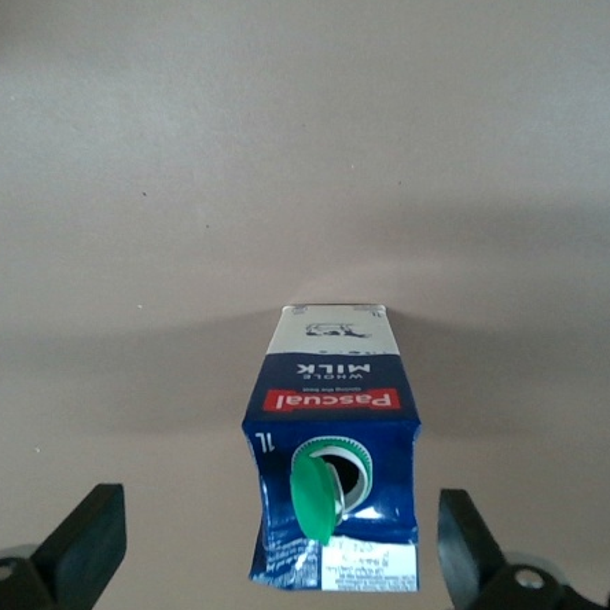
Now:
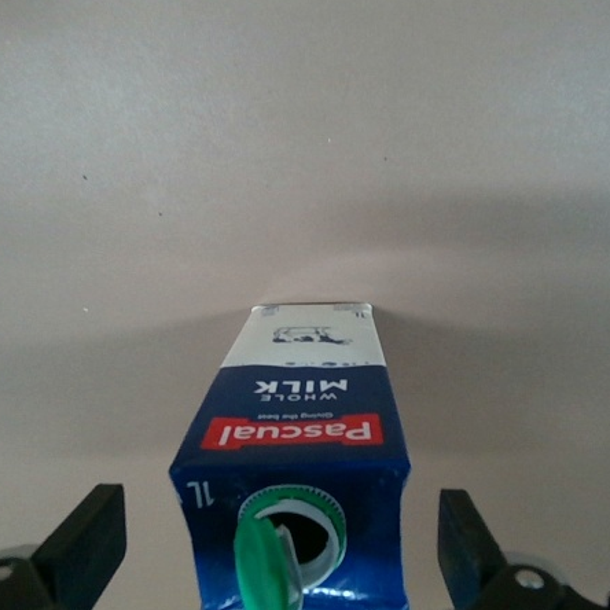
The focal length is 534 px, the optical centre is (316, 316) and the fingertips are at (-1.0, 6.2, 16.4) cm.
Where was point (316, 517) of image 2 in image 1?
[351, 459]
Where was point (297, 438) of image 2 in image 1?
[335, 405]
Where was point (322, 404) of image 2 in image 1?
[351, 381]
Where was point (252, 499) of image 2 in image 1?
[303, 446]
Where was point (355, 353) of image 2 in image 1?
[374, 345]
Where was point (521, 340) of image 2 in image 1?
[516, 338]
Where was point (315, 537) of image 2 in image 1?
[351, 472]
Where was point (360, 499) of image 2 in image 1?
[383, 447]
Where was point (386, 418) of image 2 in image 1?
[402, 391]
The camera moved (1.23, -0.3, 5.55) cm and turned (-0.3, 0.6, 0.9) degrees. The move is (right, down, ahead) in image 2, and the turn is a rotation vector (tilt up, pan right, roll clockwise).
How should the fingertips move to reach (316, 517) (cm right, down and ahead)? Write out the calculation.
In image 1: (351, 459)
Lens distortion: small
Without the rotation = (351, 459) rotated by (0.3, -0.6, -0.9) degrees = (348, 455)
Disparity in y = 455 - 517 = -62 px
Pixels from centre = 455 - 316 = 139 px
Depth = (focal length * move down - pixels from centre * move ahead) / disparity = (534 * (-0.3) - 139 * 5.55) / (-62) = (-160.2 - 771.45) / (-62) = -931.65 / (-62) = 15.0 cm
Right of the camera = (x - centre x) * depth / focal length = (316 - 316) * 15.0 / 534 = 0.0 cm
Down from the camera = (y - centre y) * depth / focal length = (517 - 316) * 15.0 / 534 = 5.6 cm
From the fingertips = (right, down, depth) - fingertips = (0.0, 5.6, 15.0) - (-1.0, 6.2, 16.4) = (1.0, -0.6, -1.4) cm
Is that point where the fingertips would close? yes
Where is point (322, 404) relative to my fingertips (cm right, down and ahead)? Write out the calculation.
In image 1: (351, 381)
Lens distortion: small
Without the rotation = (351, 381) rotated by (0.3, -0.6, -0.9) degrees = (346, 378)
Disparity in y = 378 - 404 = -26 px
Pixels from centre = 378 - 316 = 62 px
Depth = (focal length * move down - pixels from centre * move ahead) / disparity = (534 * (-0.3) - 62 * 5.55) / (-26) = (-160.2 - 344.1) / (-26) = -504.3 / (-26) = 19.4 cm
Right of the camera = (x - centre x) * depth / focal length = (322 - 316) * 19.4 / 534 = 0.2 cm
Down from the camera = (y - centre y) * depth / focal length = (404 - 316) * 19.4 / 534 = 3.2 cm
From the fingertips = (right, down, depth) - fingertips = (0.2, 3.2, 19.4) - (-1.0, 6.2, 16.4) = (1.2, -3.0, 3.0) cm
Is that point where the fingertips would close? no
